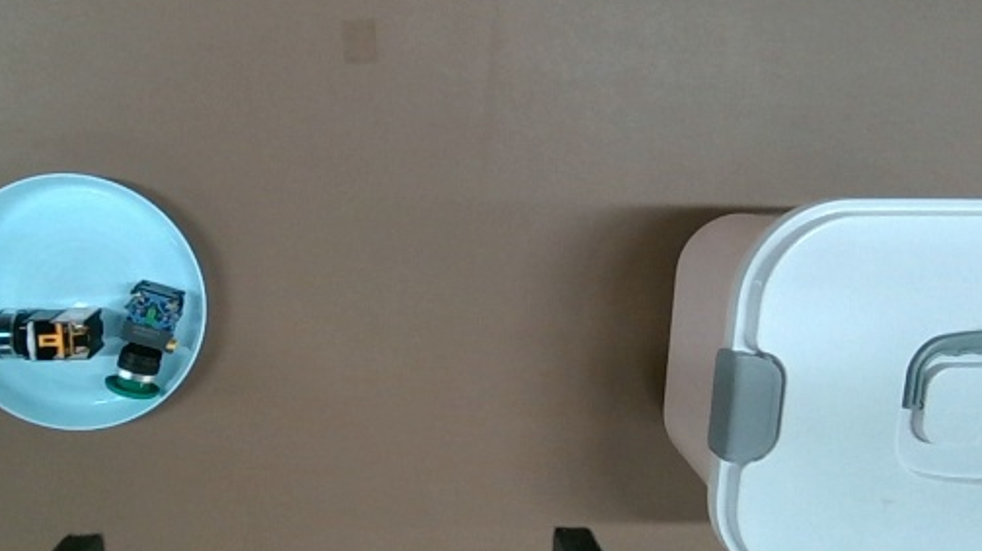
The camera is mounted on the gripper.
Give the horizontal offset in the image from the fingertips to the light blue plate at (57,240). Report lengths in cm.
22 cm left
In the wrist cam, what up/down offset separates the end effector's pointing axis from the light blue plate in cm?
4 cm up
how far do the fingers have to go forward to get to the light blue plate
Report lengths in cm.
37 cm
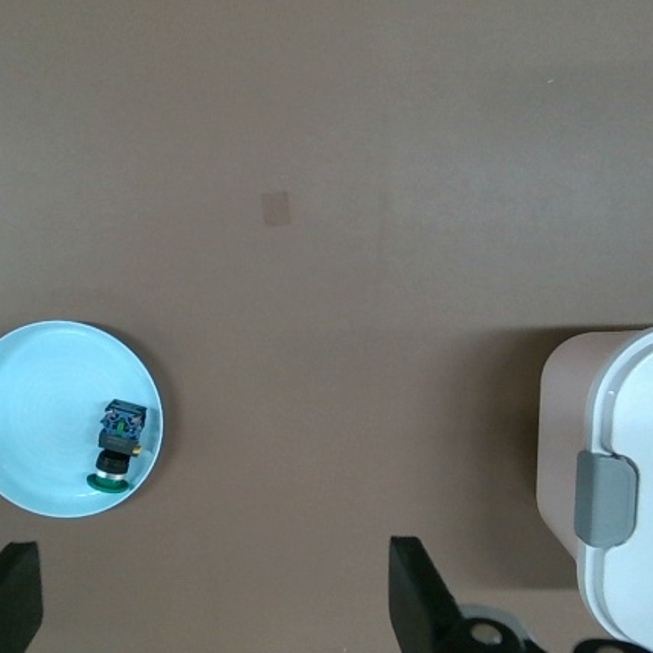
Give the horizontal offset in the image from the fingertips to the grey latch. Report lengths in cm.
24 cm right
how far do the fingers have to go forward to get to the grey latch
Report lengths in cm.
22 cm
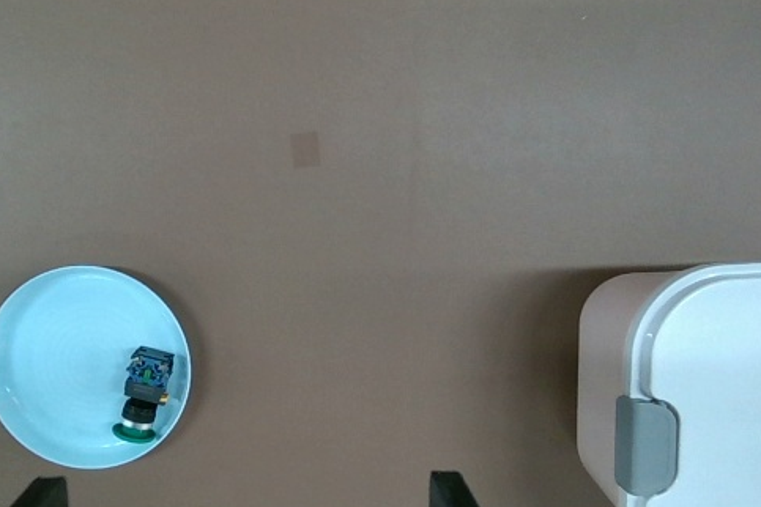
Give the horizontal offset in the image from the fingertips to the light blue plate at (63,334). Report lengths in cm.
20 cm left
how far do the fingers have to go forward to get to the light blue plate
Report lengths in cm.
38 cm
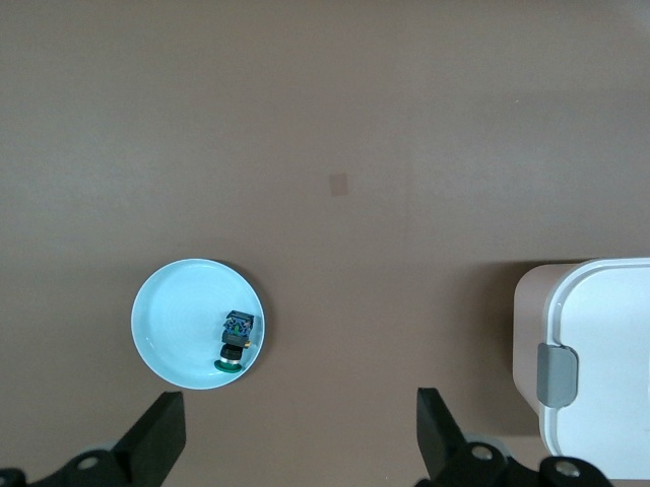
Give the horizontal offset in the image from the fingertips to the light blue plate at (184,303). Report lengths in cm.
19 cm left
how far do the fingers have to go forward to get to the grey latch
Report lengths in cm.
23 cm
